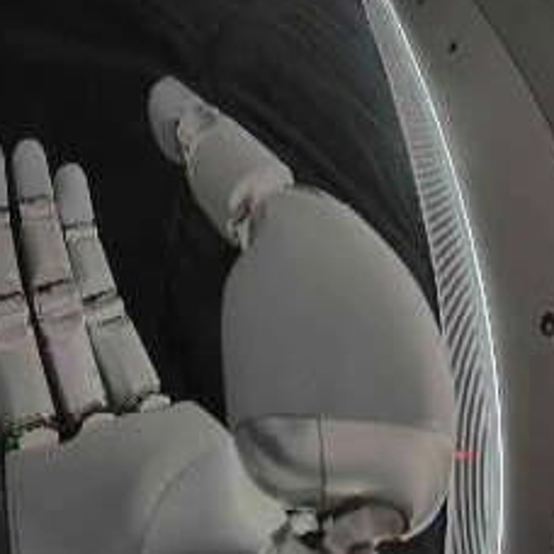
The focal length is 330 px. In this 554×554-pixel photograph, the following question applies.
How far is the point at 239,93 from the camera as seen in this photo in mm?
925

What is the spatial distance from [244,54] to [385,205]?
2.466 feet

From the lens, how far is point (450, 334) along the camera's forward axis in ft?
4.714

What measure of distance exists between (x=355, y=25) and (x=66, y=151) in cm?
232.0

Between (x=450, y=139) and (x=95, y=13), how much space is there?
204.6 cm

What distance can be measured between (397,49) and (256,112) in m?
2.009

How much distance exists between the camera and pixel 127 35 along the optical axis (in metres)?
0.690

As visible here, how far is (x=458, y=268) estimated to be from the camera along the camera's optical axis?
1.586 m

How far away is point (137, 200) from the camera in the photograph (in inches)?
23.40

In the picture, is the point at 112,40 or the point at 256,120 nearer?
the point at 112,40

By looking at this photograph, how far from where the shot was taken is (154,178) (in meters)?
0.635

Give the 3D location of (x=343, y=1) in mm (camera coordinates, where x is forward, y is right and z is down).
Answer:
(2206, 622, -1637)

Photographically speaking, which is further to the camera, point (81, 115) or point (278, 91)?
point (278, 91)

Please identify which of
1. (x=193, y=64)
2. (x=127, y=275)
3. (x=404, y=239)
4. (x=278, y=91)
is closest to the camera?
(x=127, y=275)

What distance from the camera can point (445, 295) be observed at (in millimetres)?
1528

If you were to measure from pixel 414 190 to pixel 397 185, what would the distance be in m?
0.258

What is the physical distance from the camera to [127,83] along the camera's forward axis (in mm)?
650

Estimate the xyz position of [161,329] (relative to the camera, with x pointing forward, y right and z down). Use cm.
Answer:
(56.2, -20.2, 7.8)

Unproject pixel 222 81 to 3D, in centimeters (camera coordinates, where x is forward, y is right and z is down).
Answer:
(88.8, -14.3, -45.8)

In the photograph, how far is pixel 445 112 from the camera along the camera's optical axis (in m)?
1.996

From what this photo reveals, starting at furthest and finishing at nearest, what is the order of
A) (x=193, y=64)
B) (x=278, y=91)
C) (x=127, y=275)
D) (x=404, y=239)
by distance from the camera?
(x=404, y=239), (x=278, y=91), (x=193, y=64), (x=127, y=275)

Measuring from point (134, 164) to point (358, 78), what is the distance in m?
1.492
